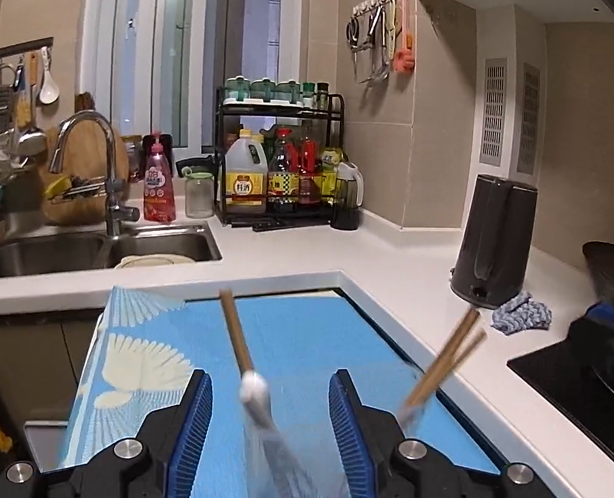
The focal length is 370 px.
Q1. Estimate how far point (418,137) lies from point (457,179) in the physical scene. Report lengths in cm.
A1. 17.8 cm

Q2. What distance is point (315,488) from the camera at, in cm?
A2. 27.3 cm

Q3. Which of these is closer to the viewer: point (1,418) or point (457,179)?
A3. point (1,418)

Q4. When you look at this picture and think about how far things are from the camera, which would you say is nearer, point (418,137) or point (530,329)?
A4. point (530,329)

